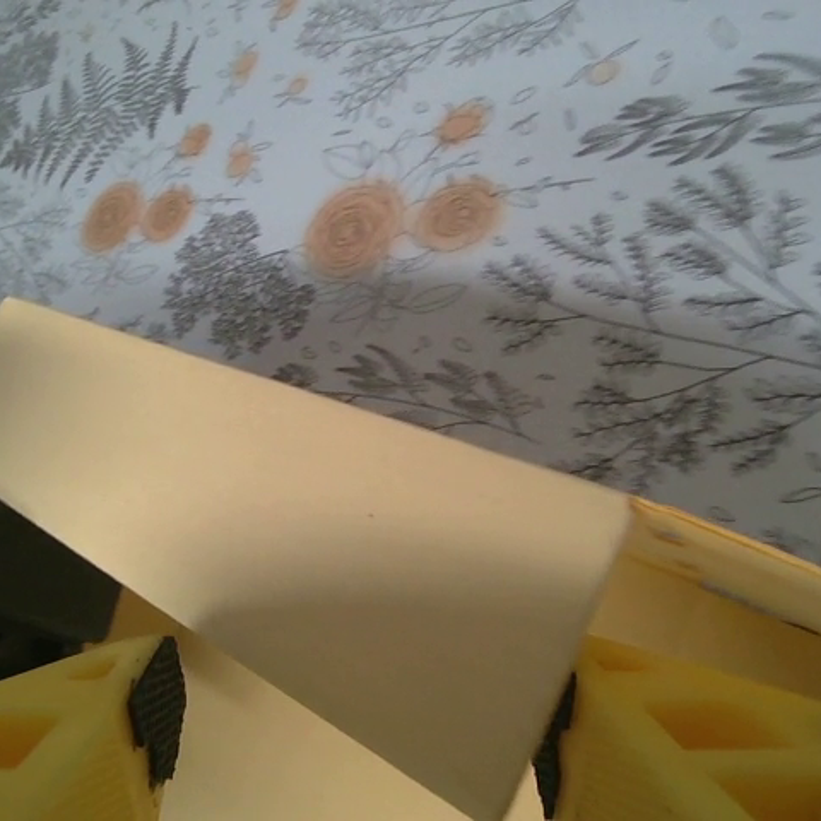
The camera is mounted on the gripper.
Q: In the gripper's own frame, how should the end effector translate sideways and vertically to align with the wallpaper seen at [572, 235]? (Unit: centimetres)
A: It's 7.0 centimetres to the right and 3.4 centimetres up in the gripper's frame.
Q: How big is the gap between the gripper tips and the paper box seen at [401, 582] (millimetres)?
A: It measures 16 millimetres.
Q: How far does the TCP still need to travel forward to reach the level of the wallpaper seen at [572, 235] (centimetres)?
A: Still 13.8 centimetres.
